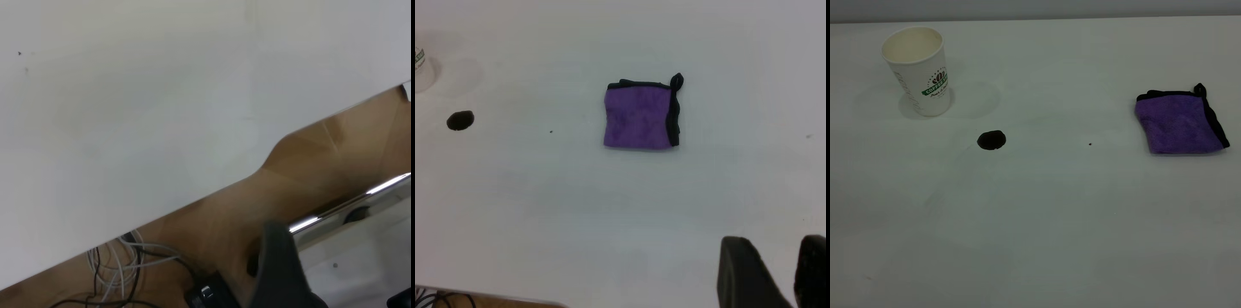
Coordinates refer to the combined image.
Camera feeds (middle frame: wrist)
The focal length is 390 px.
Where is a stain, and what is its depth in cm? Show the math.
Pixel: (460, 120)
Edges: (446, 123), (474, 118)
Size in the image = √((474 - 446)² + (123 - 118)²) = 28 px
Actual size ≈ 4.4 cm
Depth = focal length × actual size / size in the image = 390 × 4.4 / 28 = 61.3 cm
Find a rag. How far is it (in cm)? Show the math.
Pixel: (640, 115)
Edges: (605, 111), (680, 111)
Size in the image = 680 - 605 = 75 px
Actual size ≈ 11.2 cm
Depth = focal length × actual size / size in the image = 390 × 11.2 / 75 = 58.2 cm
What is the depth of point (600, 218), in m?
0.51
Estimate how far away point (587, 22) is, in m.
0.72
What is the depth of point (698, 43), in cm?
66.4
